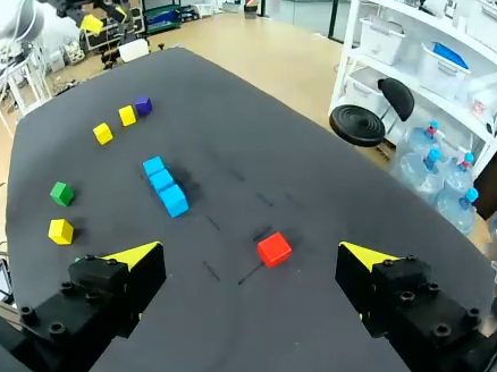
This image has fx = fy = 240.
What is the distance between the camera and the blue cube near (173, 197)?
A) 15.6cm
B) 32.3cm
B
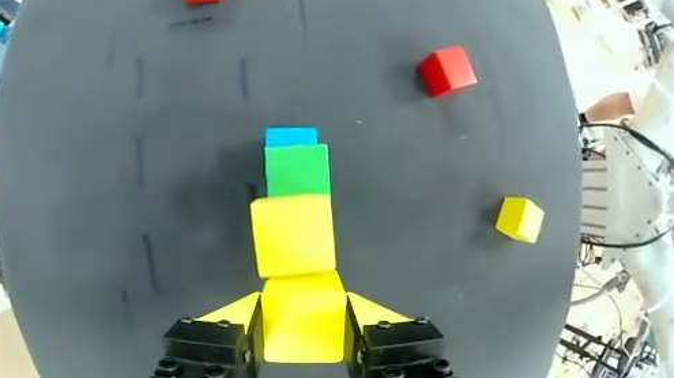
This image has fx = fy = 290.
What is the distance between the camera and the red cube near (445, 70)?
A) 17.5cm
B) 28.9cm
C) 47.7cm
A
